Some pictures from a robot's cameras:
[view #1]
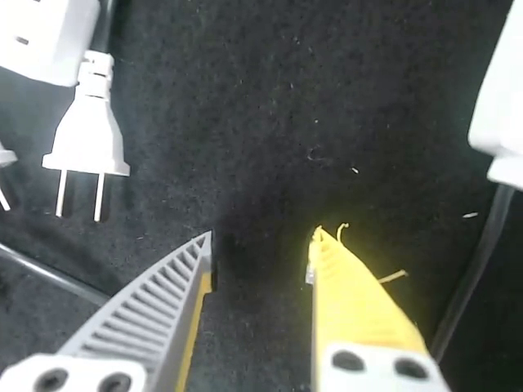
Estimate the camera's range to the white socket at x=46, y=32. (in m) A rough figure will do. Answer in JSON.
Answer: {"estimate_m": 0.10}
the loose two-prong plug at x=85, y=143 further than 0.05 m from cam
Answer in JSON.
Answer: {"estimate": true}
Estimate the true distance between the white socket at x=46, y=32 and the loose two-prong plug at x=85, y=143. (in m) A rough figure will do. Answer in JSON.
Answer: {"estimate_m": 0.03}
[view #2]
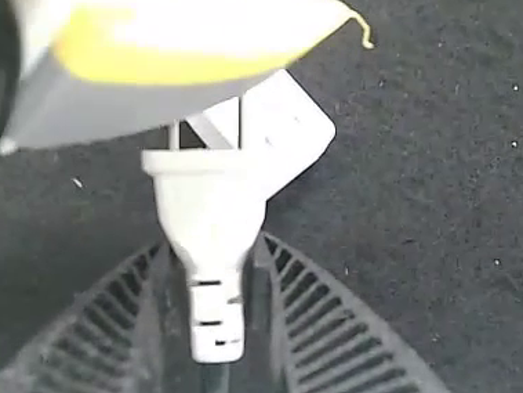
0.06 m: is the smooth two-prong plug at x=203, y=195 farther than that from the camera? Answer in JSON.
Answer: {"estimate": true}
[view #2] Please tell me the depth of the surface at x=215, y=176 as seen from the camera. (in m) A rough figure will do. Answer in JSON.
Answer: {"estimate_m": 0.12}
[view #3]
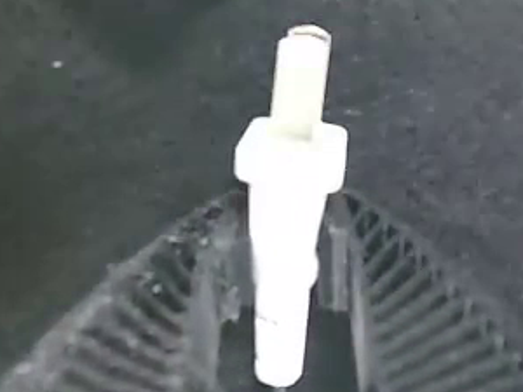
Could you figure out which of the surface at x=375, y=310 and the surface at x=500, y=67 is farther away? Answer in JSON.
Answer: {"estimate": "surface at x=500, y=67"}
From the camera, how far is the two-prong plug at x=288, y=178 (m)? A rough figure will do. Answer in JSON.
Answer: {"estimate_m": 0.11}
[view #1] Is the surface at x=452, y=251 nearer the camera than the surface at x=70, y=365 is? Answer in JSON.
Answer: {"estimate": false}
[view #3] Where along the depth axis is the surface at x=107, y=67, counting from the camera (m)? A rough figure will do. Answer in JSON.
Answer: {"estimate_m": 0.12}
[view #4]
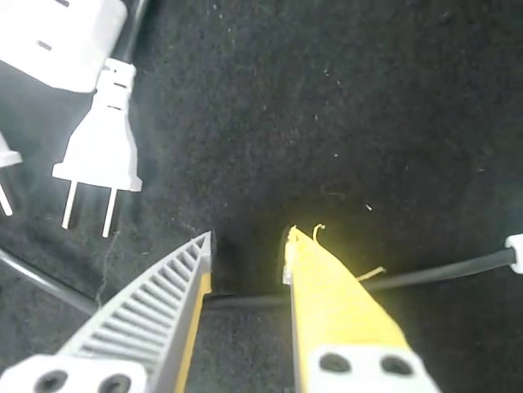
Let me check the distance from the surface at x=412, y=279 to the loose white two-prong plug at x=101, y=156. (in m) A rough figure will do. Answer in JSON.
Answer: {"estimate_m": 0.11}
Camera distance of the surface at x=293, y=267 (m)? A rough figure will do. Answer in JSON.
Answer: {"estimate_m": 0.11}
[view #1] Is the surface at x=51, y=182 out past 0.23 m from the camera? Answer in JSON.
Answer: {"estimate": false}
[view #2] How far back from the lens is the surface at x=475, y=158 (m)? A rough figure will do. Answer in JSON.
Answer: {"estimate_m": 0.22}
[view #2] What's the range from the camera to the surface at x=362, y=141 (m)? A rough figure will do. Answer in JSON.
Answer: {"estimate_m": 0.21}
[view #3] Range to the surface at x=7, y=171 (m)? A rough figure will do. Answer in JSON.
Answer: {"estimate_m": 0.12}
